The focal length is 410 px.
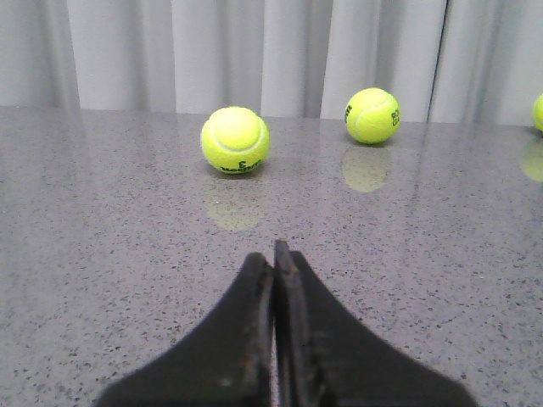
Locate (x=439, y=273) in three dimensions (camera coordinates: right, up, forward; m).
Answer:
(0.105, -0.056, 0.262)

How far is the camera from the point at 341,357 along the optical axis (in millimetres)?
68

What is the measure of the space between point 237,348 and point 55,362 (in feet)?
0.53

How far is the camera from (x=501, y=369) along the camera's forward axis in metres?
0.19

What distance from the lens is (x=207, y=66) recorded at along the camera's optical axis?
1.980 feet

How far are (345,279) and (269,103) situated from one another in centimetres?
40.8

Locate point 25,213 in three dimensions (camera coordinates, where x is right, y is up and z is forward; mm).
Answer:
(-190, -22, 324)

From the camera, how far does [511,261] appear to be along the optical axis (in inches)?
10.87

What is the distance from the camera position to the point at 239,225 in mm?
312

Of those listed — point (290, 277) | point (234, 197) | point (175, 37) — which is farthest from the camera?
point (175, 37)

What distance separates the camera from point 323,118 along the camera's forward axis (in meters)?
0.62

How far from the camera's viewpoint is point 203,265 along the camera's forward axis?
0.26 meters

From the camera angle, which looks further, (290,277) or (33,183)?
(33,183)

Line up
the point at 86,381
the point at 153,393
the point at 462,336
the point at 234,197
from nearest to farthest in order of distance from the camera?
the point at 153,393 < the point at 86,381 < the point at 462,336 < the point at 234,197

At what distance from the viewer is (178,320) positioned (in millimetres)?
217

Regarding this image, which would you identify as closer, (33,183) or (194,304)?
(194,304)

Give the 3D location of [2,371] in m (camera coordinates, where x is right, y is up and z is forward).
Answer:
(-0.120, -0.083, 0.185)

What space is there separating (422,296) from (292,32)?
43.7 centimetres

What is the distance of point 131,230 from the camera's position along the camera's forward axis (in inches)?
11.90

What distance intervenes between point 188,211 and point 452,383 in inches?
11.31

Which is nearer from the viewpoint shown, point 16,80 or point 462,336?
point 462,336

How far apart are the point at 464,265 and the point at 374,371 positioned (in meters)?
0.24

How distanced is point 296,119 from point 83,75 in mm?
316
